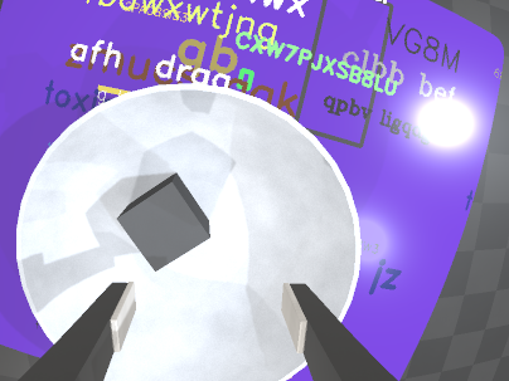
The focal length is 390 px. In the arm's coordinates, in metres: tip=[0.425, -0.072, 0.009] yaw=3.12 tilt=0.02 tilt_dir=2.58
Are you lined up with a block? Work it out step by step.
Block: at (165, 223)
Spot straight below the gripper: (206, 232)
Offset right in the picture ≈ -0.021 m
Offset up in the picture ≈ 0.018 m
Picture right, in the arm's axes = (cos(yaw), sin(yaw)) = (cos(3.12), sin(3.12)) = (-1.000, 0.022)
Picture up, in the arm's axes = (-sin(yaw), cos(yaw)) = (-0.022, -1.000)
Move = offset right * picture right + offset up * picture up = -0.021 * (-1.000, 0.022) + 0.018 * (-0.022, -1.000) = (0.021, -0.018) m
Goal = tip + move = (0.425, -0.072) + (0.021, -0.018) = (0.446, -0.090) m
Length of the move = sqrt(0.021^2 + (-0.018)^2) = 0.028 m
Lined up (within 0.02 m)? 0.028 >= 0.02, so no
